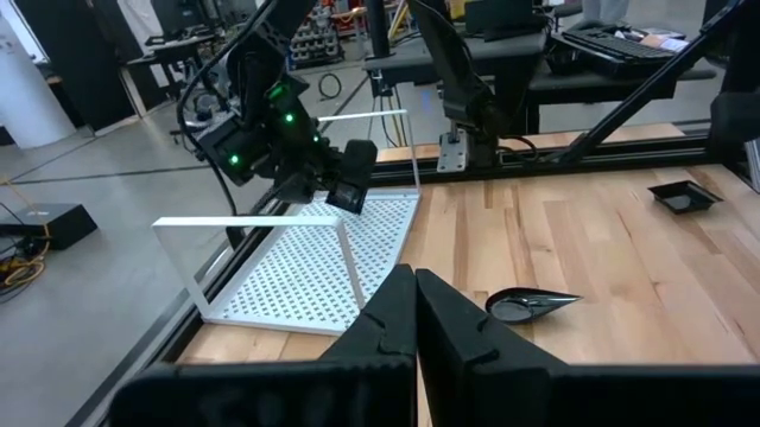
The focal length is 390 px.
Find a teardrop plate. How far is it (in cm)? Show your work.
Location: (531, 307)
Edges: (485, 306), (563, 306)
Size in the image = 563 - 485 = 78 px
True size ≈ 8.0 cm
Depth = focal length · true size / size in the image = 390 · 8.0 / 78 = 40.0 cm
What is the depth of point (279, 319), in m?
0.47
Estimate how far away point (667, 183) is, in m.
0.57
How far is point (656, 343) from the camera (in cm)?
36.1
